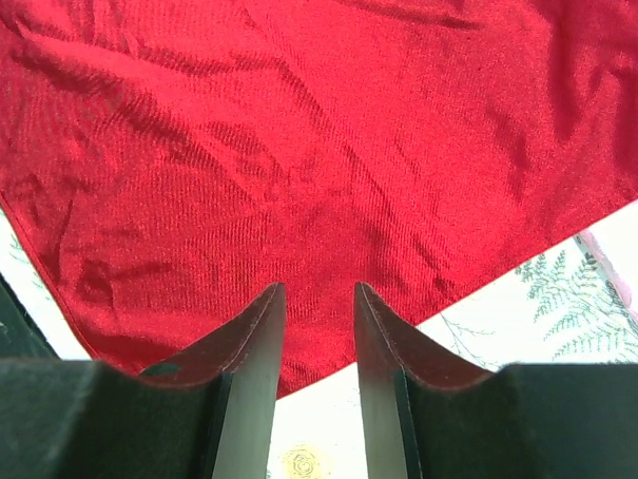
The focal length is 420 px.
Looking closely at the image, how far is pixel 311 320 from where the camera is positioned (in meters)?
0.274

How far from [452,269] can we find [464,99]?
10.4 centimetres

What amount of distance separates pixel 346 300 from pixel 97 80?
9.16 inches

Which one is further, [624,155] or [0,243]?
[0,243]

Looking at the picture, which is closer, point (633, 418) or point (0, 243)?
point (633, 418)

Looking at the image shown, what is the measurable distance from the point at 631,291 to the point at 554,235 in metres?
0.050

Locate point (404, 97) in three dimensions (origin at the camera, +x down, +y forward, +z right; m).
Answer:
(-0.088, 0.257, 0.053)

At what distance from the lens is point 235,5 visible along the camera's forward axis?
0.272 m

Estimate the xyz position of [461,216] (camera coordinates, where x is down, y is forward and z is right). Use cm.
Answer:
(-1.4, 25.5, 8.8)

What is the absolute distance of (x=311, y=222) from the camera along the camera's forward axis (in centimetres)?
27.1

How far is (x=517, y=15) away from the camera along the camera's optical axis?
0.802ft

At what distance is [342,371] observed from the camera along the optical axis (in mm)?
274

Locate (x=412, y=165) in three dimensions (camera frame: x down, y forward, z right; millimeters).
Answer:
(-46, 259, 59)

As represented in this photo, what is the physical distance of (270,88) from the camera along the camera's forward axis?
0.891ft

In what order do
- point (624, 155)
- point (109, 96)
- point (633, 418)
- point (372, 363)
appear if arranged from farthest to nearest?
1. point (109, 96)
2. point (624, 155)
3. point (372, 363)
4. point (633, 418)

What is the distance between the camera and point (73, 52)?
294 millimetres

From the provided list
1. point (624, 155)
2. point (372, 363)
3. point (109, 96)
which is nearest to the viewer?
point (372, 363)

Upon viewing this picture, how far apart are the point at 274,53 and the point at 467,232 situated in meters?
0.169

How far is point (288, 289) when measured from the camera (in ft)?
0.905

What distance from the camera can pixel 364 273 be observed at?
26.7cm

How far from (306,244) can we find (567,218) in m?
0.160

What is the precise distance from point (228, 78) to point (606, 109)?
0.235 meters

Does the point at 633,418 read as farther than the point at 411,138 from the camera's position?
No
